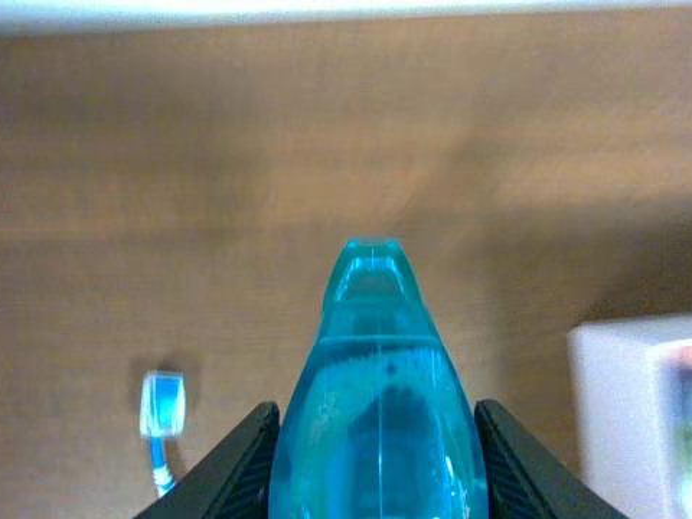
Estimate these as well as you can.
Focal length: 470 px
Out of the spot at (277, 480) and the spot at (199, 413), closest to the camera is the spot at (277, 480).
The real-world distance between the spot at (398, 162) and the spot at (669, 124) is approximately 20 cm.
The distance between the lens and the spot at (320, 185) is 32 cm.
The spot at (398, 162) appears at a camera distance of 32 cm.
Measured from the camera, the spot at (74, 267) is 32 cm away.
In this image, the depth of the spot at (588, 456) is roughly 29 cm.
